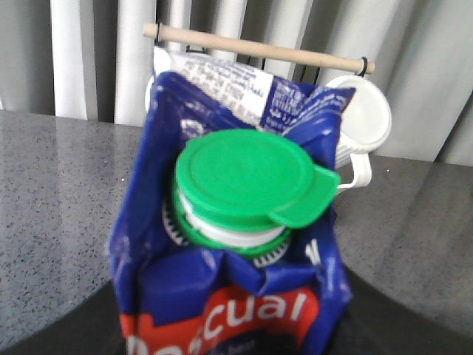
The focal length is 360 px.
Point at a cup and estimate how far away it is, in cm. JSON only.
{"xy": [366, 118], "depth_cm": 34.2}
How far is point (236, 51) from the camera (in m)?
0.38
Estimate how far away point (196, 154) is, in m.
0.08
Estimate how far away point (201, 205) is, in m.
0.07
